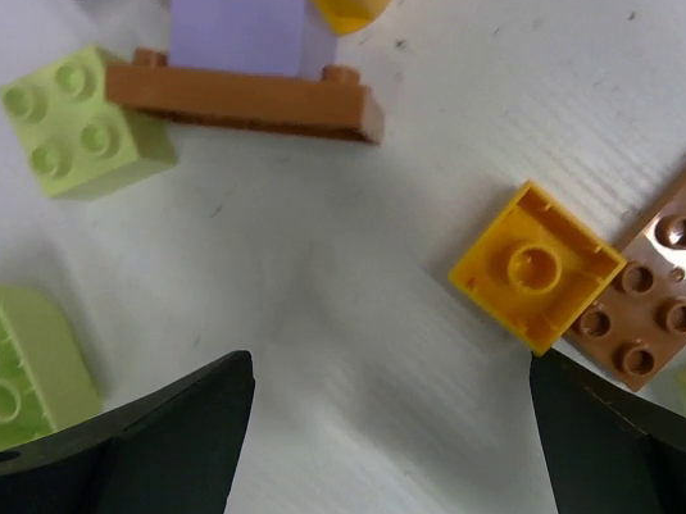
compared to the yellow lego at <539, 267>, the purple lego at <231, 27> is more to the left in this shot.
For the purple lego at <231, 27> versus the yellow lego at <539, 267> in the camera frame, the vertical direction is up.
